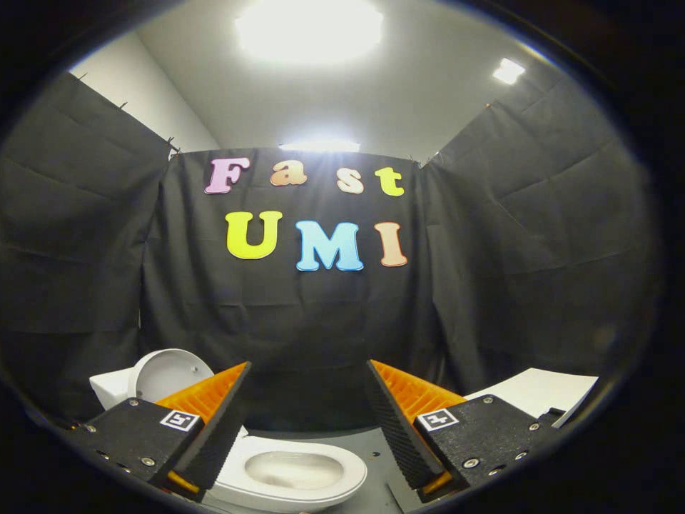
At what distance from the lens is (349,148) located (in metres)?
2.819

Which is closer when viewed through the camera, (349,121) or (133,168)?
(133,168)

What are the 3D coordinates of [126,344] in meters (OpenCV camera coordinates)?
(-1.022, 0.476, 0.676)

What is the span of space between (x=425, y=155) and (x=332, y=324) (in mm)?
3158

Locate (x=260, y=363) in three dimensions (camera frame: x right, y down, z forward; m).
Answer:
(-0.386, 0.586, 0.967)

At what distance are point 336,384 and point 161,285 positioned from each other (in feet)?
3.534

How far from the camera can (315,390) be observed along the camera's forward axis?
3.242 ft

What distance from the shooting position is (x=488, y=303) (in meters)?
0.854

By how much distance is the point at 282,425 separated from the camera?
912 millimetres

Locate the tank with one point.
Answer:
[110,390]

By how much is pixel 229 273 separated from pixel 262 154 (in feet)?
3.190

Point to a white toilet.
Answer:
(289, 475)

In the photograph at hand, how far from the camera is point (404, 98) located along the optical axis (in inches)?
78.81

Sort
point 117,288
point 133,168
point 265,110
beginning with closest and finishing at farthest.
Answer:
1. point 117,288
2. point 133,168
3. point 265,110

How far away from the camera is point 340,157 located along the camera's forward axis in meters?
1.508

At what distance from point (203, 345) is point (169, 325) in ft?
0.689

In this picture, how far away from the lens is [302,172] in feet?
4.612

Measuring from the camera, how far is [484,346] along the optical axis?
2.661 feet

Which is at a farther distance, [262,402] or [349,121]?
[349,121]
